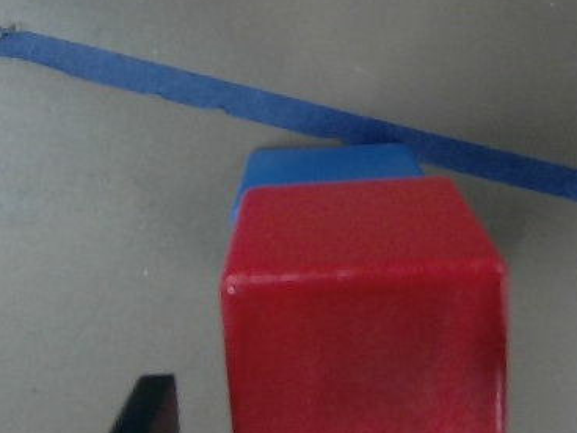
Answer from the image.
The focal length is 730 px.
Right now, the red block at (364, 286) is 4.7 centimeters from the gripper tips.
